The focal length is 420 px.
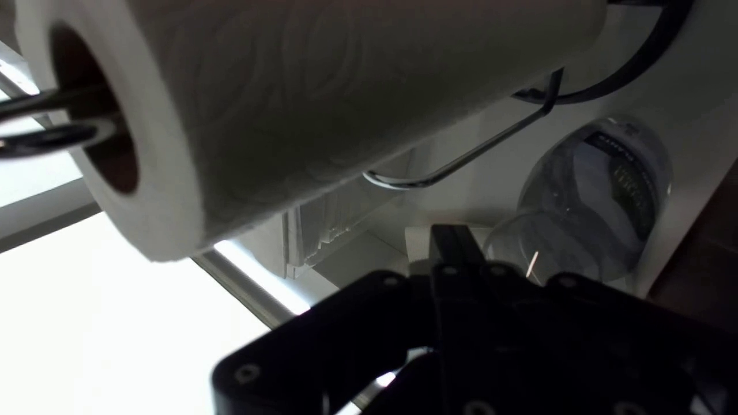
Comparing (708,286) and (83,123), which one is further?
(708,286)

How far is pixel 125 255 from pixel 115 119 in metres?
0.675

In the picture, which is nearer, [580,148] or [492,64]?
[492,64]

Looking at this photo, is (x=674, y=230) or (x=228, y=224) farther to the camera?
(x=674, y=230)

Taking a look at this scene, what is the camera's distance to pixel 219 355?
1.825 feet

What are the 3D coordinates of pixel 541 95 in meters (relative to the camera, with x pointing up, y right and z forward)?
(0.089, 0.132, 0.330)

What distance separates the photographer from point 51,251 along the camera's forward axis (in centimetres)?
66.6

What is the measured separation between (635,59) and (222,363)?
12.84 inches

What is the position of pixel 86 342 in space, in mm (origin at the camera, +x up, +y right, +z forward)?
(-175, -373, 554)

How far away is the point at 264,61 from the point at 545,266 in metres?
0.164

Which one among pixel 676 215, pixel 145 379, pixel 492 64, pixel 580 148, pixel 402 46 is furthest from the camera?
pixel 145 379

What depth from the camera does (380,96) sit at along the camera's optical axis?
0.385 feet

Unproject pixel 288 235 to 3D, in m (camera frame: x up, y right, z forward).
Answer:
(-0.024, -0.074, 0.379)

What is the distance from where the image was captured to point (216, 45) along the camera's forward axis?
0.262 ft

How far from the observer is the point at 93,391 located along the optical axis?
20.00 inches

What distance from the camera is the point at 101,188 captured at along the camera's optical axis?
122 millimetres

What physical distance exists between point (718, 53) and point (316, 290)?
45.3 centimetres

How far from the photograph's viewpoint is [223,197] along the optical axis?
87 mm

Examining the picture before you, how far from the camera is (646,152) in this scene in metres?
0.292

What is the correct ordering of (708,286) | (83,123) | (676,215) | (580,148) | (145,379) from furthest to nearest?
(145,379) → (708,286) → (676,215) → (580,148) → (83,123)

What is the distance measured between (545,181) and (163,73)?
0.224 metres

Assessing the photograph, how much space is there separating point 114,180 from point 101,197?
1.7cm

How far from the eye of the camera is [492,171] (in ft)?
1.404
